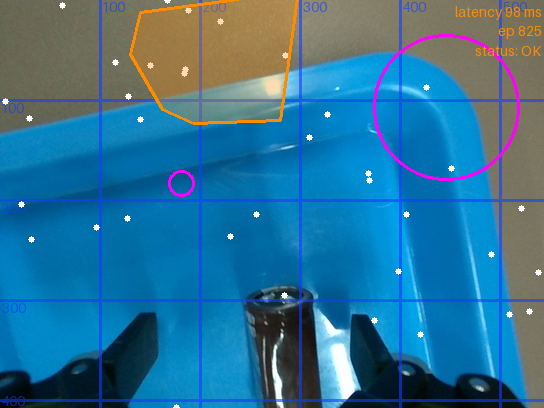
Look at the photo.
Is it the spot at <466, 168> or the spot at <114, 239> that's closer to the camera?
spot at <466, 168>

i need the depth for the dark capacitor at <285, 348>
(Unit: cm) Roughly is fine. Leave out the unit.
13

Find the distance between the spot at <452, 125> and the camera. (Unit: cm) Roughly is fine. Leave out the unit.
12

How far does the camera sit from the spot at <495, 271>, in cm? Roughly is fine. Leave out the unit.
13

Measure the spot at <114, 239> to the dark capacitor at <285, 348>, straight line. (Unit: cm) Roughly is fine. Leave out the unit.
9

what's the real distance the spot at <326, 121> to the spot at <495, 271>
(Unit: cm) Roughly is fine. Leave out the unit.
9

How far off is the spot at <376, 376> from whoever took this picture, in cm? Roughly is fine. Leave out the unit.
11

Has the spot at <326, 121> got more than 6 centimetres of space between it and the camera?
Yes

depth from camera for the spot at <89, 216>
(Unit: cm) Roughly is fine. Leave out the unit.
15

